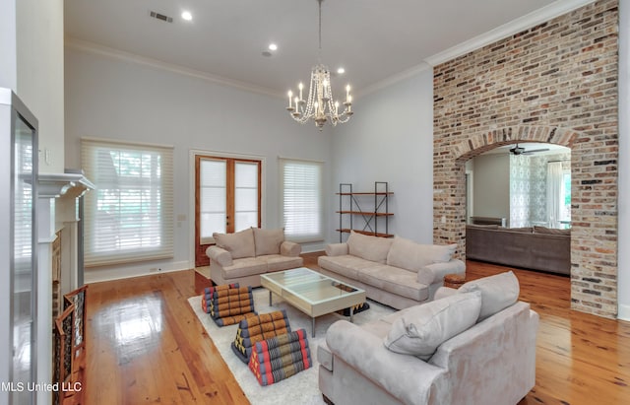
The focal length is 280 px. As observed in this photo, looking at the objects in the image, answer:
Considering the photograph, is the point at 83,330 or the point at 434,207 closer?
the point at 83,330

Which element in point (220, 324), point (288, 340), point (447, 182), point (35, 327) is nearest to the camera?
point (35, 327)

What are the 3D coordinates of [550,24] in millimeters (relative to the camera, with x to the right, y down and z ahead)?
(3162, -2390, 3820)

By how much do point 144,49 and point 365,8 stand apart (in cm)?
369

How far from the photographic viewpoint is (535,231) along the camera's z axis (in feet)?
18.1

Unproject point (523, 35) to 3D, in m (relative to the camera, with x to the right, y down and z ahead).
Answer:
(2.98, -2.38, 4.08)

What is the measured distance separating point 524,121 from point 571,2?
1.46 m

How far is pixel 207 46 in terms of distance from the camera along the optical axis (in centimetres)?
468

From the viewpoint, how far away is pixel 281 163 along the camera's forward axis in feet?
22.6

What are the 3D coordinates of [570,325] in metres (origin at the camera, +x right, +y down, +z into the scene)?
(2.88, 1.39, 3.21)

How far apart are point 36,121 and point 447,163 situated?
17.1ft

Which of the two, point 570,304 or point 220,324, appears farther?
point 570,304

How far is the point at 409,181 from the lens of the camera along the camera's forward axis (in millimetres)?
5797

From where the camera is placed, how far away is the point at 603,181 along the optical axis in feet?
11.2

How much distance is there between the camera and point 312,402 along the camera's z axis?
2.01m

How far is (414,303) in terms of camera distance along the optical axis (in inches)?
130

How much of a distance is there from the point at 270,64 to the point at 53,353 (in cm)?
500

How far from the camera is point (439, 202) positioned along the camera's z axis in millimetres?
5176

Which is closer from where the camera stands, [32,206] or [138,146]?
[32,206]

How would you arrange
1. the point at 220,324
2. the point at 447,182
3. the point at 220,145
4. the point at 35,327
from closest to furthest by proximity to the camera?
1. the point at 35,327
2. the point at 220,324
3. the point at 447,182
4. the point at 220,145

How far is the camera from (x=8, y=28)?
131 cm

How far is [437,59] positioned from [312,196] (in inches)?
160

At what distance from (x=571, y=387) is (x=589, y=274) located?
206 cm
